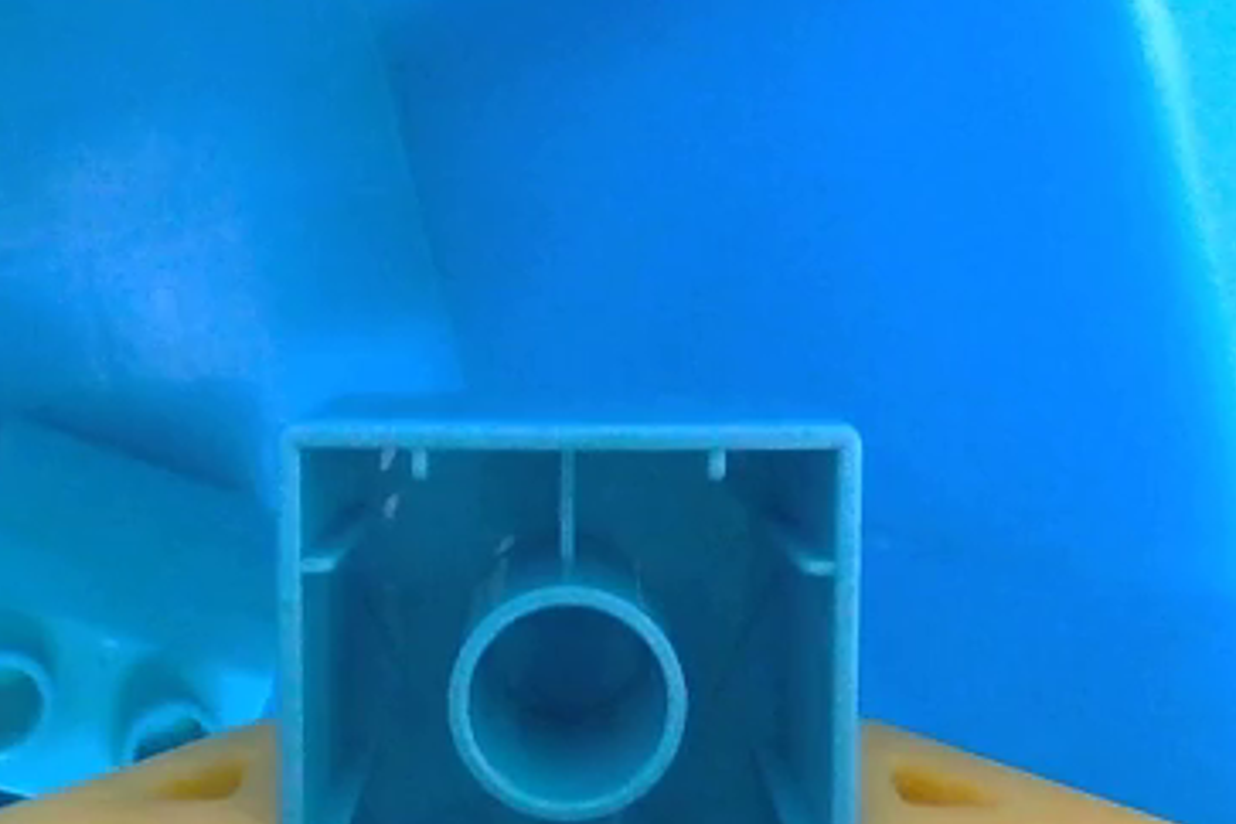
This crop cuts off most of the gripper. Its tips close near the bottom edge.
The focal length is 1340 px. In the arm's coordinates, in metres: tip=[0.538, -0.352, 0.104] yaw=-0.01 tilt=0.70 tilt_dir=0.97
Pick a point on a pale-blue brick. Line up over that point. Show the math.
Pale-blue brick: pixel (570, 631)
Spot straight below the gripper: (563, 794)
Gap right in the image: about -0.006 m
Gap up in the image: about 0.014 m
Image right, in the arm's axes = (cos(yaw), sin(yaw)) = (cos(-0.01), sin(-0.01)) = (1.000, -0.010)
Image up, in the arm's axes = (-sin(yaw), cos(yaw)) = (0.010, 1.000)
Move = gap right * image right + gap up * image up = -0.006 * (1.000, -0.010) + 0.014 * (0.010, 1.000) = (-0.006, 0.014) m
New position = tip + move = (0.538, -0.352) + (-0.006, 0.014) = (0.532, -0.338) m
Length of the move = sqrt((-0.006)^2 + 0.014^2) = 0.015 m
Lined up before the move (within 0.02 m)? 0.015 < 0.02, so yes
